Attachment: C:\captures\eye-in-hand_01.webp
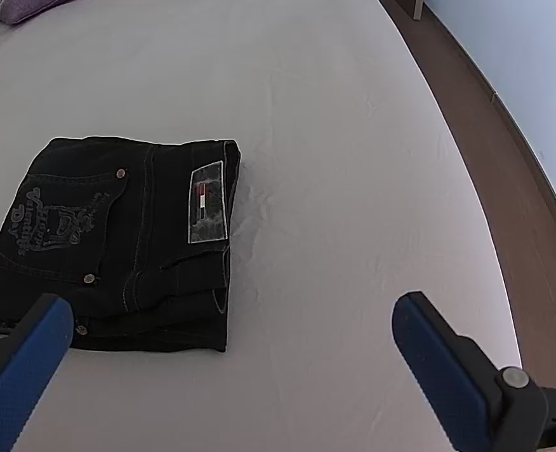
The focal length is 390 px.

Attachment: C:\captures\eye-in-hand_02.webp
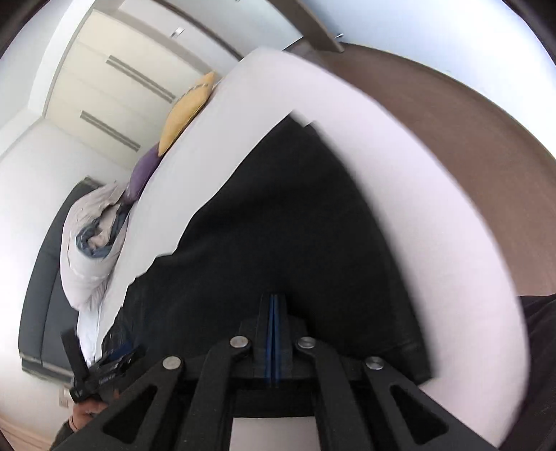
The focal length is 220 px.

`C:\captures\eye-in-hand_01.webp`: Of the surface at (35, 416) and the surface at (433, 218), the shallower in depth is the surface at (35, 416).
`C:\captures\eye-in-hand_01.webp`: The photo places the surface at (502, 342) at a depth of 292 mm.
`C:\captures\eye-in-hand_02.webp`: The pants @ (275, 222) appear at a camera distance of 150 mm.
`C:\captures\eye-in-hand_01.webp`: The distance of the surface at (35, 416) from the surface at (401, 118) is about 519 mm.
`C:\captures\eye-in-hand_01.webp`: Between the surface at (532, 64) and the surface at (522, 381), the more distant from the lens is the surface at (532, 64).
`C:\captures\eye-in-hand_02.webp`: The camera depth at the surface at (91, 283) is 829 mm.
